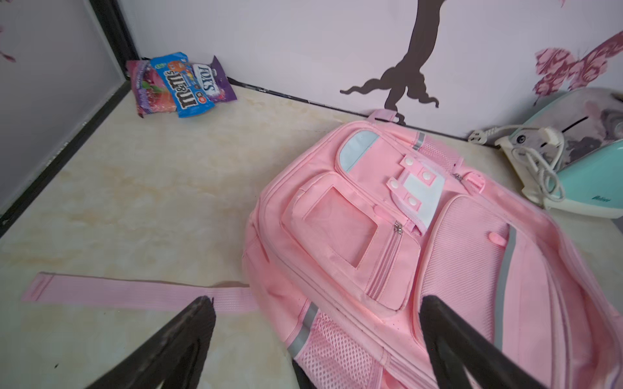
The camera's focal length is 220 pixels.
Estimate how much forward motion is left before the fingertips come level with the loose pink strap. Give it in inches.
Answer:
4.2
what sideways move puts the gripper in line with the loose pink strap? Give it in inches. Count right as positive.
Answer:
-7.9
